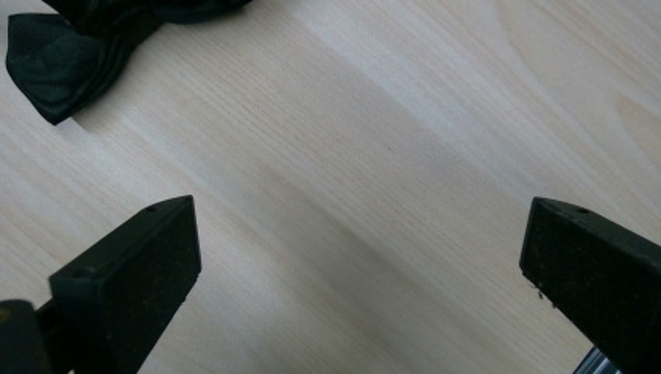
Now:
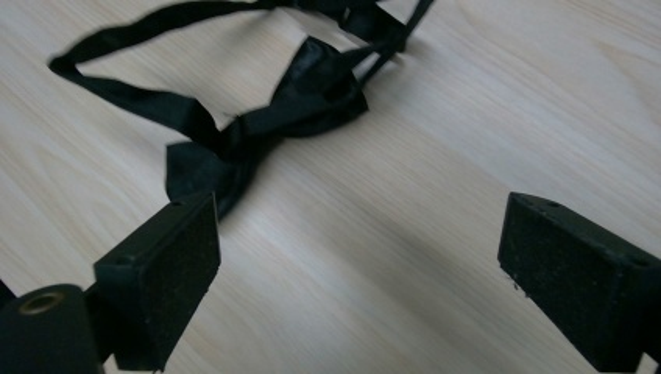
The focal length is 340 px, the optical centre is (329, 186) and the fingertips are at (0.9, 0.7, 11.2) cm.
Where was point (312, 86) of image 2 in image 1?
out of view
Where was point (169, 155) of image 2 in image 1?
[11, 25]
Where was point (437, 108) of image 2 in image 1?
[323, 8]
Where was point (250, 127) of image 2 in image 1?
out of view
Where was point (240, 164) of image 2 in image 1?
[105, 42]
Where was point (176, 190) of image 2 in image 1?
[21, 69]
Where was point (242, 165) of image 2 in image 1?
[107, 44]
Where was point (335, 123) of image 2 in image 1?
[218, 9]
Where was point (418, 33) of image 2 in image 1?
out of view
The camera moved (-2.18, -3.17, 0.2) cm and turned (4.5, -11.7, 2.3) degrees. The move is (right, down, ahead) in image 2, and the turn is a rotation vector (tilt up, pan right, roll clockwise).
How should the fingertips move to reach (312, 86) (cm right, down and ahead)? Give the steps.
Match in image 1: out of view, so can't triangulate
Depth by eye ≈ 14.7 cm
Right of the camera = (x − centre x) × depth / focal length = (312 − 329) × 14.7 / 340 = -0.7 cm
Down from the camera = (y − centre y) × depth / focal length = (86 − 186) × 14.7 / 340 = -4.3 cm
Offset = (right, down, depth) − fingertips = (-0.7, -4.3, 14.7) − (0.9, 0.7, 11.2) = (-1.6, -5.0, 3.5) cm
Between the fingers? no
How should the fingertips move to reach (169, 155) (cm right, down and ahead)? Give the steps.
Match in image 1: (11, 25)
Lens distortion: small
Corrected for the turn = (11, 25) rotated by (-4.5, 11.7, -2.3) degrees = (124, 86)
Shift in y = 86 − 155 = -69 px
Pixels from centre = 86 − 186 = -100 px
Depth = (focal length × move down − pixels from centre × move ahead) / shift = (340 × (-3.17) − (-100) × 0.2) / (-69) = (-1077.8 − (-20)) / (-69) = -1057.8 / (-69) = 15.3 cm
Right of the camera = (x − centre x) × depth / focal length = (169 − 329) × 15.3 / 340 = -7.2 cm
Down from the camera = (y − centre y) × depth / focal length = (155 − 186) × 15.3 / 340 = -1.4 cm
Offset = (right, down, depth) − fingertips = (-7.2, -1.4, 15.3) − (0.9, 0.7, 11.2) = (-8.1, -2.1, 4.1) cm
Between the fingers? no
